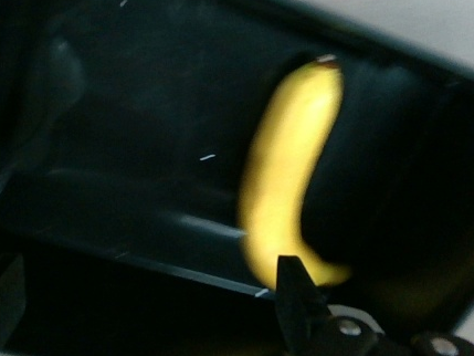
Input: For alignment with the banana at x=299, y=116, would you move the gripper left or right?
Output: Right
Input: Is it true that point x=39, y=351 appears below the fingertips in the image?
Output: Yes
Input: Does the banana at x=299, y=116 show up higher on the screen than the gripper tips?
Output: Yes
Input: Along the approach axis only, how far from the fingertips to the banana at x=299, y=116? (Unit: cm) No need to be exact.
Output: About 11cm
